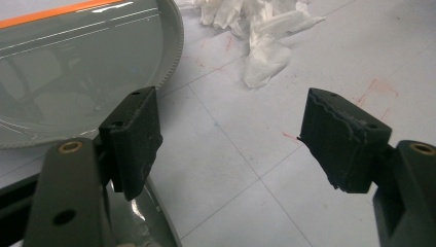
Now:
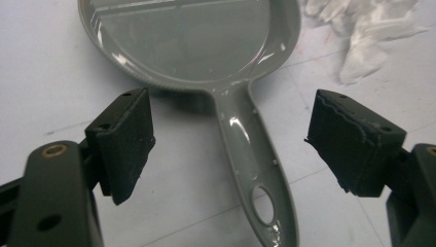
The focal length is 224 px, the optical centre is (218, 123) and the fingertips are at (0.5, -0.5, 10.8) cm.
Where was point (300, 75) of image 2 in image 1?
[204, 90]
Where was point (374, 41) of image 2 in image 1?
[272, 39]
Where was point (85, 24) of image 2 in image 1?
out of view
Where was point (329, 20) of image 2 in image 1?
[227, 25]
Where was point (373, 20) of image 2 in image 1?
[264, 18]
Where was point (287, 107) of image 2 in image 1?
[193, 128]
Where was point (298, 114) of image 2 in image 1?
[207, 134]
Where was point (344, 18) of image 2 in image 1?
[242, 21]
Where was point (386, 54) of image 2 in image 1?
[288, 49]
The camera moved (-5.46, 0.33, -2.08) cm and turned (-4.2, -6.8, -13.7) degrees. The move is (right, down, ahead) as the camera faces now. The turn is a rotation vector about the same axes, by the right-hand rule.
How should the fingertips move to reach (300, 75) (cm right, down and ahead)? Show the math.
In image 1: (204, 90)
Lens distortion: small
With the camera's turn undone = (204, 90) rotated by (4.2, 6.8, 13.7) degrees = (241, 74)
Parallax in x = 241 − 300 = -59 px
Pixels from centre = 241 − 218 = 23 px
Depth = (focal length × move right − pixels from centre × move ahead) / parallax = (224 × (-5.46) − 23 × (-2.08)) / (-59) = (-1223.04 − (-47.84)) / (-59) = -1175.2 / (-59) = 19.9 cm
Right of the camera = (x − centre x) × depth / focal length = (300 − 218) × 19.9 / 224 = 7.3 cm
Down from the camera = (y − centre y) × depth / focal length = (75 − 123) × 19.9 / 224 = -4.3 cm
From the fingertips = (right, down, depth) − fingertips = (7.3, -4.3, 19.9) − (0.5, -0.5, 10.8) = (6.8, -3.8, 9.1) cm
Is that point where the fingertips would close? no
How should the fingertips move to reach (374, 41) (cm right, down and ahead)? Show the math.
In image 1: (272, 39)
Lens distortion: small
With the camera's turn undone = (272, 39) rotated by (4.2, 6.8, 13.7) degrees = (325, 36)
Parallax in x = 325 − 374 = -49 px
Pixels from centre = 325 − 218 = 107 px
Depth = (focal length × move right − pixels from centre × move ahead) / parallax = (224 × (-5.46) − 107 × (-2.08)) / (-49) = (-1223.04 − (-222.56)) / (-49) = -1000.48 / (-49) = 20.4 cm
Right of the camera ≈ 14.5 cm
Down from the camera ≈ -7.5 cm
From the fingertips = (right, down, depth) − fingertips = (14.5, -7.5, 20.4) − (0.5, -0.5, 10.8) = (14.0, -7.0, 9.6) cm
Is that point where the fingertips would close? no
